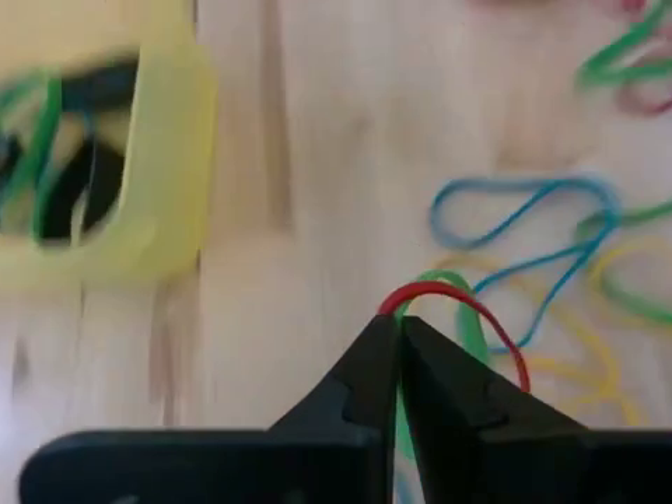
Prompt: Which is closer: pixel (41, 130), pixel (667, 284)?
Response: Pixel (667, 284).

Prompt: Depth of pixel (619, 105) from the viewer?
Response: 7.3 inches.

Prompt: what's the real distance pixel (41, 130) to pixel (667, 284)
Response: 10.8 inches.

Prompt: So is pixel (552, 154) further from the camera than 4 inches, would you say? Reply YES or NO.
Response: YES.

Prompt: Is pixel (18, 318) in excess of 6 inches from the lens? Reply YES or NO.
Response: YES.

